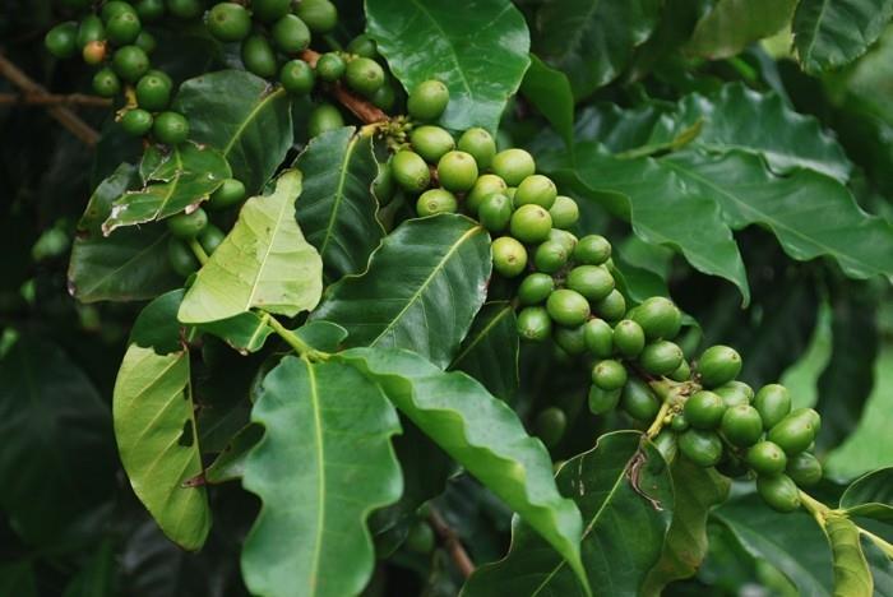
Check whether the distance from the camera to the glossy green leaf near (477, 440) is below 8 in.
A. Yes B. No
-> B
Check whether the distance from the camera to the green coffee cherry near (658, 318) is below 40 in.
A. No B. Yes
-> B
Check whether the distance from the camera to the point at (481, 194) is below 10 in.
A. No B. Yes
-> A
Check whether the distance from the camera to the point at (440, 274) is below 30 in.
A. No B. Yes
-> B
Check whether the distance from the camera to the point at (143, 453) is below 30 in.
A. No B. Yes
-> B
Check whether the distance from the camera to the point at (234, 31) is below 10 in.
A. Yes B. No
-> B
